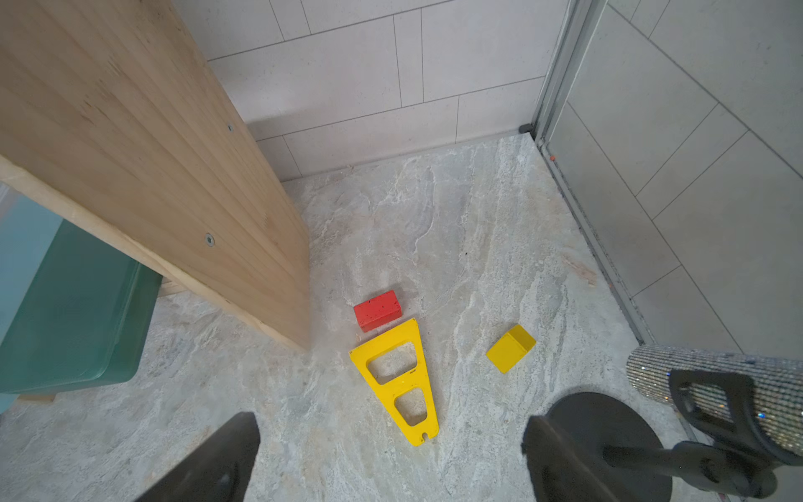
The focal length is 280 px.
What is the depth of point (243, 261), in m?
0.26
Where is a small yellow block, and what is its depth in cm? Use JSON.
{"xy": [510, 348], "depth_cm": 33.3}
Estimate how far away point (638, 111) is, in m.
0.34
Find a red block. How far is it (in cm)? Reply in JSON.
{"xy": [377, 310], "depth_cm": 37.0}
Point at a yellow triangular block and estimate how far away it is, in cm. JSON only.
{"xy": [394, 382], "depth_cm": 34.2}
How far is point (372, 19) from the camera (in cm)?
37.2
